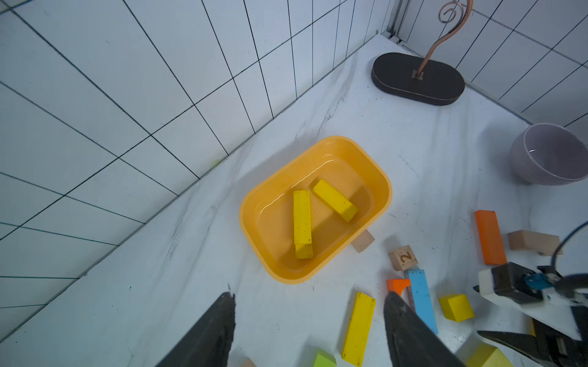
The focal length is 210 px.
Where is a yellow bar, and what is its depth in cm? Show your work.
Location: (325, 191)
Opposite edges: (316, 184), (353, 215)
Span in the image = sqrt((353 - 316)^2 + (215 - 184)^2) = 48 px
Actual span: about 8.7 cm
Distance = focal length * actual span / span in the image = 210 * 8.7 / 48 = 38.1 cm
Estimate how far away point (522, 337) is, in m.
0.250
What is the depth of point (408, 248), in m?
0.344
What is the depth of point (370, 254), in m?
0.368
